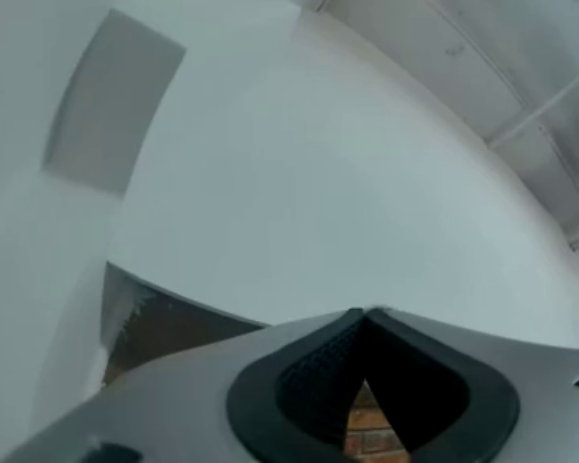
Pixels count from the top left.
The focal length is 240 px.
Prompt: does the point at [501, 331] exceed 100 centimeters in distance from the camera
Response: Nope

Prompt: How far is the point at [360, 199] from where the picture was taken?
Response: 59.0 centimeters

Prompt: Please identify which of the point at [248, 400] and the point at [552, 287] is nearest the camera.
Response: The point at [248, 400]

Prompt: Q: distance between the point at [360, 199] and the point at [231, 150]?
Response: 33.0 centimeters

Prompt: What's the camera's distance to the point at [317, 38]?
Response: 91.5 centimeters

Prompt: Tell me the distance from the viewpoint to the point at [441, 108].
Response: 129.6 centimeters

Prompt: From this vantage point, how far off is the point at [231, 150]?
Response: 49.6 centimeters

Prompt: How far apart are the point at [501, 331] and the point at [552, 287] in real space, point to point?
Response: 102.7 centimeters

